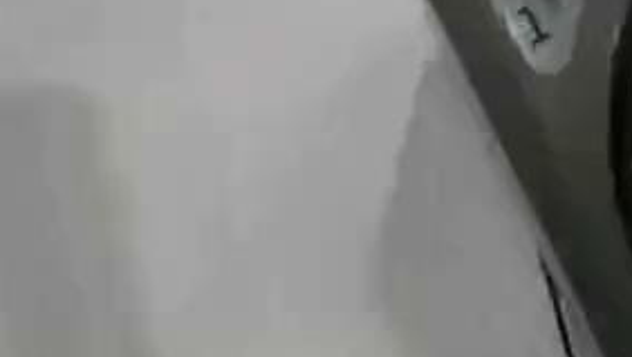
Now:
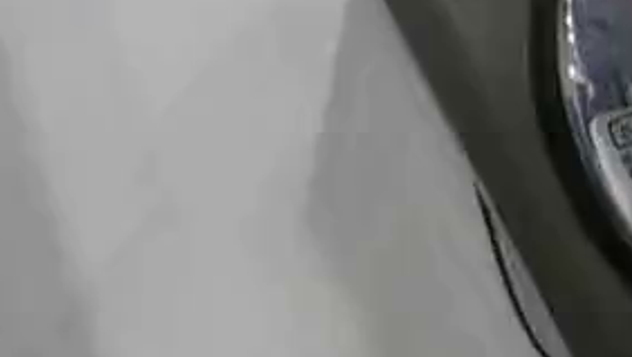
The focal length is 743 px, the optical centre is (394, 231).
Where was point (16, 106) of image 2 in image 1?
[103, 159]
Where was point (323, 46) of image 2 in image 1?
[397, 113]
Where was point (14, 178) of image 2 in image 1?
[95, 227]
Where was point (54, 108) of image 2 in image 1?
[138, 163]
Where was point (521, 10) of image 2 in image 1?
[601, 90]
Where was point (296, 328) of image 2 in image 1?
out of view
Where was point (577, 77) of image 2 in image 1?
out of view
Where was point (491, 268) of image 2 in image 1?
[554, 341]
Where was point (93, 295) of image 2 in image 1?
[159, 344]
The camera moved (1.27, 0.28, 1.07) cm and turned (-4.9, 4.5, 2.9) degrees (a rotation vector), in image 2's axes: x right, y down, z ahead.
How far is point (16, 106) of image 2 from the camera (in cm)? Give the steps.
Same point in image 1: (103, 159)
Lens distortion: small
Corrected for the turn = (103, 159) rotated by (4.9, -4.5, -2.9) degrees = (24, 108)
Shift in x = 24 − 16 = 8 px, too small to triangulate
Depth ≈ 146.5 cm
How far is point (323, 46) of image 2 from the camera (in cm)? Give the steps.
Same point in image 1: (397, 113)
Lens distortion: small
Corrected for the turn = (397, 113) rotated by (4.9, -4.5, -2.9) degrees = (330, 48)
Shift in x = 330 − 323 = 7 px, too small to triangulate
Depth ≈ 143.3 cm
